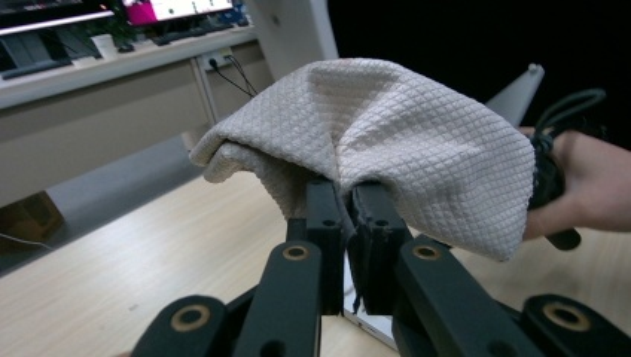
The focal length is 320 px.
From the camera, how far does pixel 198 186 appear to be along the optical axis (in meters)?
0.564

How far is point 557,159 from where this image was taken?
24.2cm

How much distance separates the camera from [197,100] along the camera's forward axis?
1.694 m

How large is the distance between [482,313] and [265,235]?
0.390 meters

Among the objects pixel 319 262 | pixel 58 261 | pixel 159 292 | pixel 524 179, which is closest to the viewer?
pixel 319 262

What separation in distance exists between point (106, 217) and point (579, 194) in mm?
1999

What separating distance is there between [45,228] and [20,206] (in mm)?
175

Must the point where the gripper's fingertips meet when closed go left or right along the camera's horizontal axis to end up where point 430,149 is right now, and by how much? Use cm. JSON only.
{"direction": "right", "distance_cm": 2.6}

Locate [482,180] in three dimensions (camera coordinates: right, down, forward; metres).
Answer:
(0.056, 0.001, 0.108)

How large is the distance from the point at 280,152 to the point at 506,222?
0.269ft

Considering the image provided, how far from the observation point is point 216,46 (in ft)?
5.365

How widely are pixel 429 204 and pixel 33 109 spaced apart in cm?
164.2

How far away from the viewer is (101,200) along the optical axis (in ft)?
6.222

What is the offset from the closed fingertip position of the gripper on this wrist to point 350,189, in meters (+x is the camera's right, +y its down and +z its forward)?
(0.001, -0.004, -0.015)

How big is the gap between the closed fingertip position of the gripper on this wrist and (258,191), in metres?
0.423

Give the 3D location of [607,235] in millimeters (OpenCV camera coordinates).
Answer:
(320, 62, 350)

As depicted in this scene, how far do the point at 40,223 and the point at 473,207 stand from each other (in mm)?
2070

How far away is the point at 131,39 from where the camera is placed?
5.841 feet

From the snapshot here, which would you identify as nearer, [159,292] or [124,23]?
[159,292]

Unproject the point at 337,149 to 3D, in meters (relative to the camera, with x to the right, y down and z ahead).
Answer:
(0.007, -0.010, 0.107)

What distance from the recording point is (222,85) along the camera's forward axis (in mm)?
1740

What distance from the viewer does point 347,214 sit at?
94mm

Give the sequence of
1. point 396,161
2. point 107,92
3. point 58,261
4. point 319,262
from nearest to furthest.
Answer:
point 319,262
point 396,161
point 58,261
point 107,92

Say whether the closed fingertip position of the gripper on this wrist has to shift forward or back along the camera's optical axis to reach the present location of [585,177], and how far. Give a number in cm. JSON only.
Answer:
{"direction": "forward", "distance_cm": 11.6}

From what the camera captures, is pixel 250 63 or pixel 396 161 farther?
pixel 250 63

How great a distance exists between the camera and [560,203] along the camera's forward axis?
23.6 cm

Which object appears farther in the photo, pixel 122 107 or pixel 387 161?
pixel 122 107
